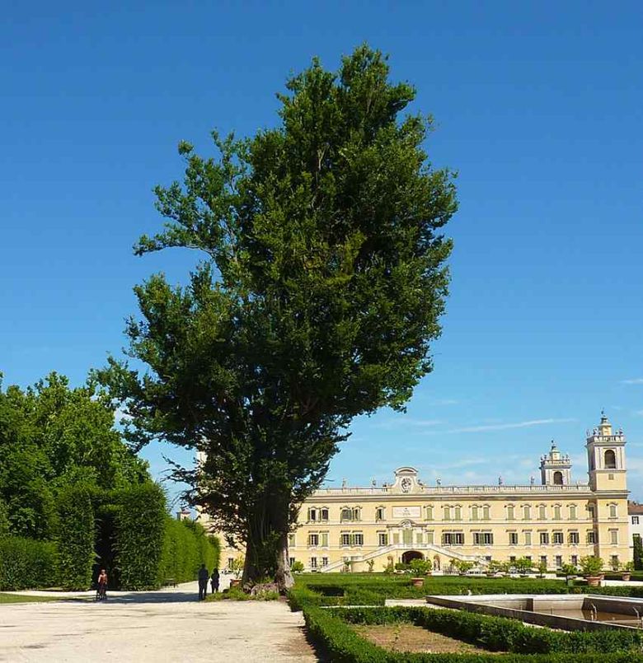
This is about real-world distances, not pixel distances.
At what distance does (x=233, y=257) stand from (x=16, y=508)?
22149 mm

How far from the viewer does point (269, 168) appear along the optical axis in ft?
88.6

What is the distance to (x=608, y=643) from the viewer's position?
41.0 feet

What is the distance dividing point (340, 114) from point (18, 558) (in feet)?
71.6

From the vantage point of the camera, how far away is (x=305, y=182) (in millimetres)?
26312

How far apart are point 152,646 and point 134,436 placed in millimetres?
12127

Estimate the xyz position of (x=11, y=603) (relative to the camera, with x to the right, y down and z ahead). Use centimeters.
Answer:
(-924, 812, 2706)

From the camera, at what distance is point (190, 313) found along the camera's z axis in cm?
2609

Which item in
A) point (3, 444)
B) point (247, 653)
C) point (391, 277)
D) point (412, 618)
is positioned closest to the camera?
point (247, 653)

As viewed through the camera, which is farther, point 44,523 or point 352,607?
point 44,523

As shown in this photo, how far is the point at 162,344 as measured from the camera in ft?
86.1

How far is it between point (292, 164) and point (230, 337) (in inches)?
220

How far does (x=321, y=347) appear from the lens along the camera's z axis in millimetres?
25234

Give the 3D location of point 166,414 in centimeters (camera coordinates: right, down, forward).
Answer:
(-440, 236, 2567)

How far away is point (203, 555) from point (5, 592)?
25606 millimetres

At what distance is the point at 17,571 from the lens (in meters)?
35.8

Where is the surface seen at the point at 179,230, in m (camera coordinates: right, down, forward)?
(-4.31, -3.07, 27.45)

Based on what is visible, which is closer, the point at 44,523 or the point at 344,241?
the point at 344,241

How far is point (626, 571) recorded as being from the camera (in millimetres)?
50156

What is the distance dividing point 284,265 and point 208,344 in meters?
3.05

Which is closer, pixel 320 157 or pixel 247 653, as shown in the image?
pixel 247 653

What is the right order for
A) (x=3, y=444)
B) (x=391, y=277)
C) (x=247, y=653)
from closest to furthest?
(x=247, y=653) < (x=391, y=277) < (x=3, y=444)

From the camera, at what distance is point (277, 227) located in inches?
995
